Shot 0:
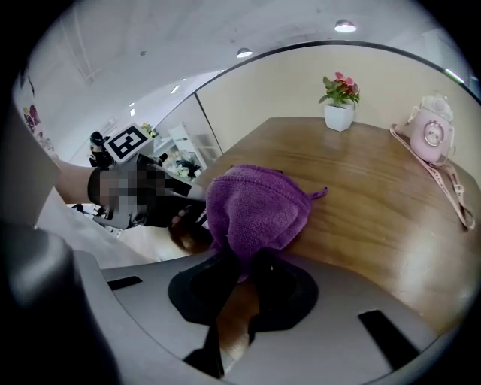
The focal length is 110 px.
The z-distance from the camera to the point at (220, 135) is 77 centimeters.
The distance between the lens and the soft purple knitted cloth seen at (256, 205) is 10 centimeters.
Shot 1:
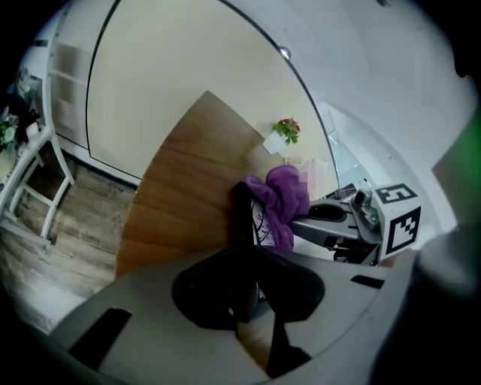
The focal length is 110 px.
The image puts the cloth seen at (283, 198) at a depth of 14 centimeters.
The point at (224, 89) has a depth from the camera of 30 centimeters.
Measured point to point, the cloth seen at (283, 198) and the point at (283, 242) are 6 centimeters apart.
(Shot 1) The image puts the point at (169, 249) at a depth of 7 centimeters.
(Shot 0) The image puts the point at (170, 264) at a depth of 6 centimeters.
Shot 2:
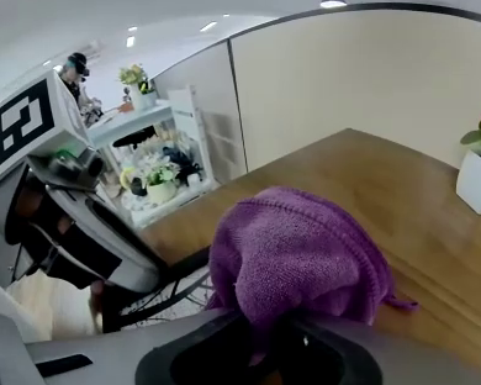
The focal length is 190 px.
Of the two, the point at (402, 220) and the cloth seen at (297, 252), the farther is the point at (402, 220).
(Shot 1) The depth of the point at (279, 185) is 14 centimeters.
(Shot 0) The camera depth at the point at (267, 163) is 23 centimeters.
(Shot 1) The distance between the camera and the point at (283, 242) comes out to 14 centimeters.
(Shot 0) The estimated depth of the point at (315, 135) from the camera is 26 centimeters.
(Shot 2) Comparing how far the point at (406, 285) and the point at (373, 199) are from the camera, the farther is the point at (373, 199).
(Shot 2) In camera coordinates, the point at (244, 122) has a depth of 77 centimeters.
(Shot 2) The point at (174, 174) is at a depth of 77 centimeters.
